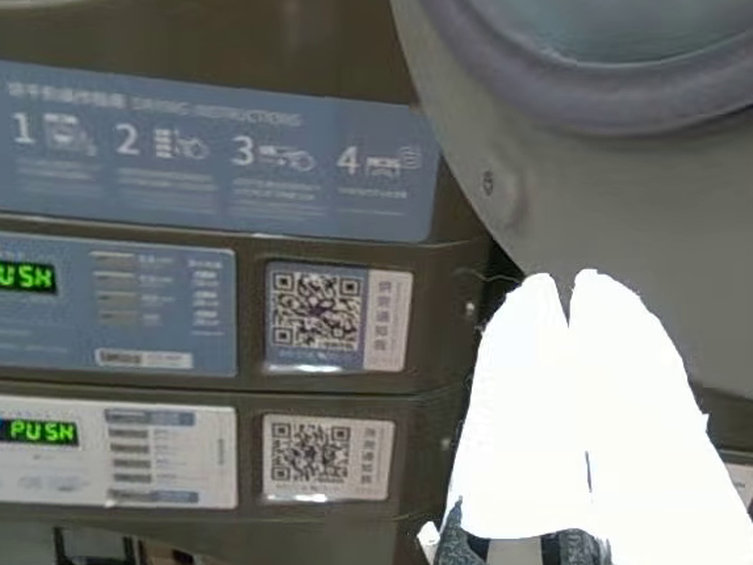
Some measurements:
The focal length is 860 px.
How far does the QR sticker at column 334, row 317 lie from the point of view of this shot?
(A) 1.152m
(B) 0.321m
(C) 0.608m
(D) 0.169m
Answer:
C
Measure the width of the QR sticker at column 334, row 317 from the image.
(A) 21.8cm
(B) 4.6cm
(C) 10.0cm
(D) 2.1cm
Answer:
C
